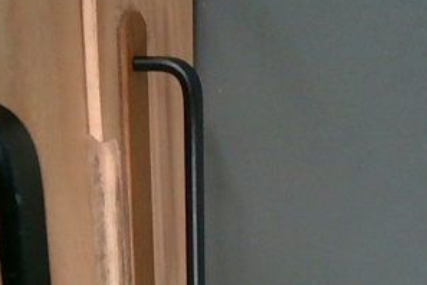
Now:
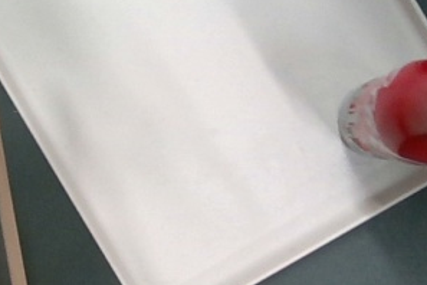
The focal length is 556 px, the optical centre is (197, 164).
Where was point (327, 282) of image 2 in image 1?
out of view
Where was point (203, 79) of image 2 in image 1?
out of view
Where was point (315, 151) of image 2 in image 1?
out of view
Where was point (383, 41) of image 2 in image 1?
out of view
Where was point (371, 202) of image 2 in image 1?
out of view
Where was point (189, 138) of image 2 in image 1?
out of view
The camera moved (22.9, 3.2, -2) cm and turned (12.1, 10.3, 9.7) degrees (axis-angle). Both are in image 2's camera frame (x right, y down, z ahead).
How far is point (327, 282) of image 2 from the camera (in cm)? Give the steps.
Same point in image 1: out of view, so can't triangulate
Depth ≈ 39.4 cm
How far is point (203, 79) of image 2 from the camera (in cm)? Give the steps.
Same point in image 1: out of view, so can't triangulate
Depth ≈ 39.0 cm
